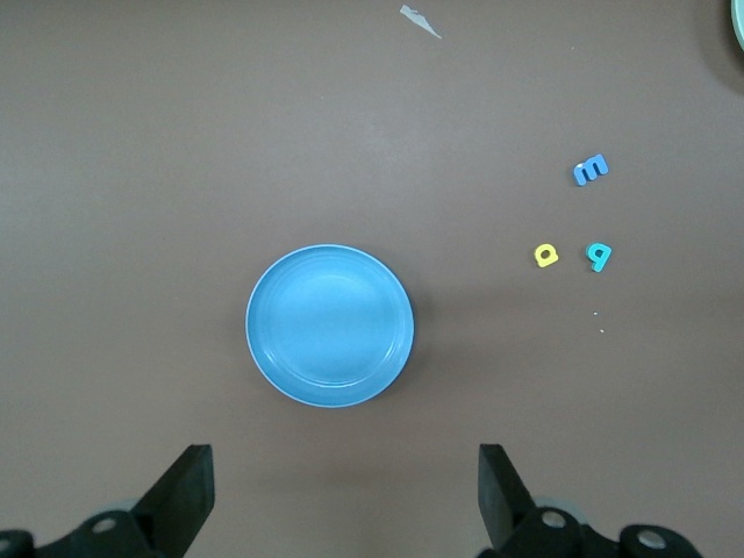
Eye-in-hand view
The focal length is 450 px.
| camera depth of the blue plate near x=329, y=316 | 21.5 inches |
| the blue plate near x=329, y=316 width across | 7.7 inches |
